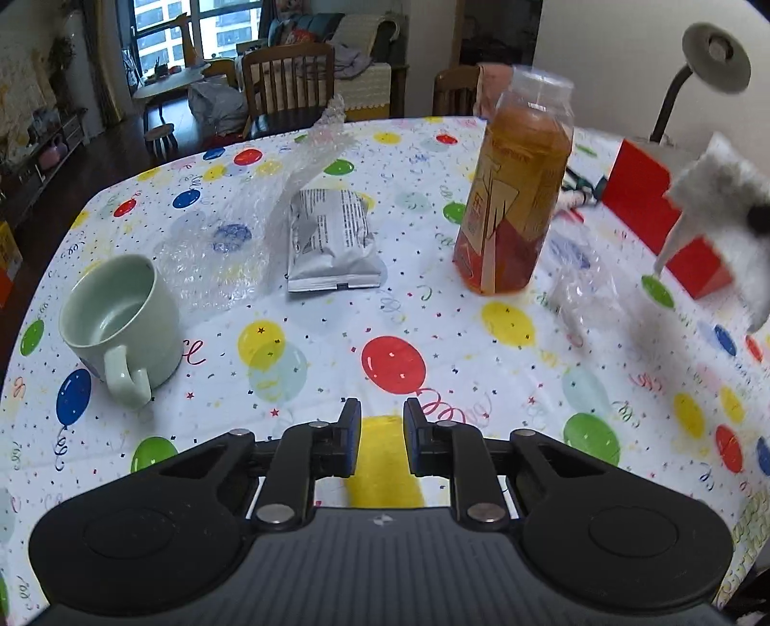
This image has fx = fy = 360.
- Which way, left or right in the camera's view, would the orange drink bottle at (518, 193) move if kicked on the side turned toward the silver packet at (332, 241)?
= right
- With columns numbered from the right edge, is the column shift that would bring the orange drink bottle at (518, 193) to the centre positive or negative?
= positive
